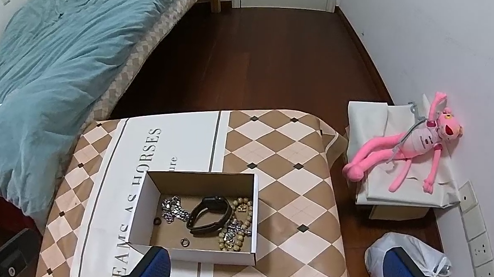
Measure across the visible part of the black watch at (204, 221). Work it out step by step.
Real size: about 7.7 cm
Edge pixels: (192, 235), (226, 198)
Size in the image = sqrt((226 - 192)^2 + (235 - 198)^2) = 50 px
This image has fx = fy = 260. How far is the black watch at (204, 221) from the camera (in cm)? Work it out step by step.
Distance = focal length * real size / size in the image = 260 * 7.7 / 50 = 40.0 cm
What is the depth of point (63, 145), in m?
0.419
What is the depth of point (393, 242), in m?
0.731
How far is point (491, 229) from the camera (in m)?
0.513
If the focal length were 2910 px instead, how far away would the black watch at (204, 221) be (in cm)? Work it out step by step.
Distance = focal length * real size / size in the image = 2910 * 7.7 / 50 = 448.1 cm
